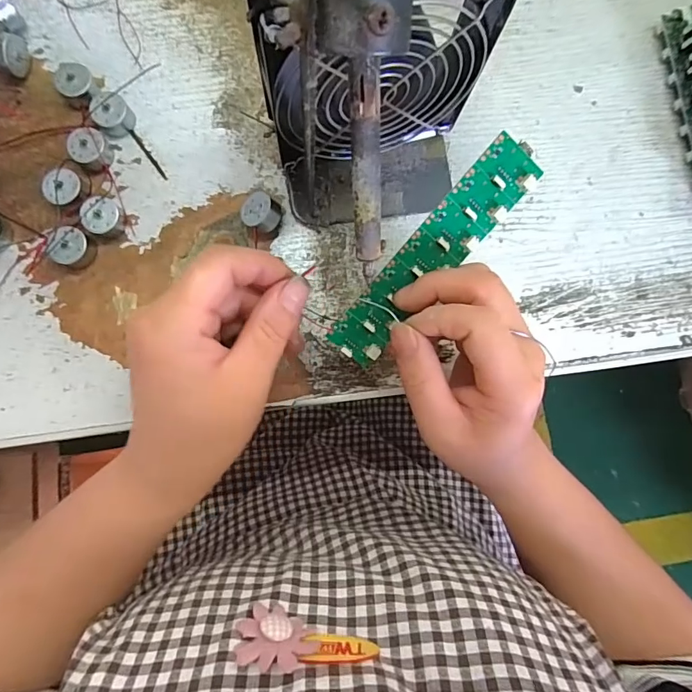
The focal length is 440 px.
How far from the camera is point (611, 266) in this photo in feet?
0.996

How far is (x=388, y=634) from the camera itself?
212mm

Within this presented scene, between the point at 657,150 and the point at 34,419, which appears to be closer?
the point at 34,419

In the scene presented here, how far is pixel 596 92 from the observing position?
1.038ft

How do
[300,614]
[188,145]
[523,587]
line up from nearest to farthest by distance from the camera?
[300,614] → [523,587] → [188,145]

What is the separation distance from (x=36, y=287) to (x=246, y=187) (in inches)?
5.83

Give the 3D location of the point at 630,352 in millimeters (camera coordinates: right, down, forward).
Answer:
(191, 4, 295)

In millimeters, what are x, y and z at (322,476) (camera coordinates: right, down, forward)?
(-22, 122, 409)

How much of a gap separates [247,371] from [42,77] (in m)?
0.269

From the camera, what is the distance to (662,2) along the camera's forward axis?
32.5 cm

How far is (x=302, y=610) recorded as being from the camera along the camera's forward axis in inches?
8.58

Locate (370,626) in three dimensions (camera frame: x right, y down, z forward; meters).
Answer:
(0.012, 0.139, 0.216)

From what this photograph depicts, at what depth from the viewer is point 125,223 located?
0.286m

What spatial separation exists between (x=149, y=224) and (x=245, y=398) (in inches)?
6.35

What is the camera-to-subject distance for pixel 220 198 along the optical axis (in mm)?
293

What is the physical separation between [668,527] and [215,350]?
116.5 centimetres

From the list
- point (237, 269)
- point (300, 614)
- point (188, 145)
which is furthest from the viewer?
point (188, 145)

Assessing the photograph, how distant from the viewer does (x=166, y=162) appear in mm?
293

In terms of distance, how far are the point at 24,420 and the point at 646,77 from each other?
484 mm

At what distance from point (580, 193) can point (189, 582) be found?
347 mm

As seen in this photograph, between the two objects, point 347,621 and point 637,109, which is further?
point 637,109

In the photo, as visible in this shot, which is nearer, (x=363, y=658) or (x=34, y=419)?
(x=363, y=658)

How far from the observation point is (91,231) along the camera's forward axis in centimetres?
27.3
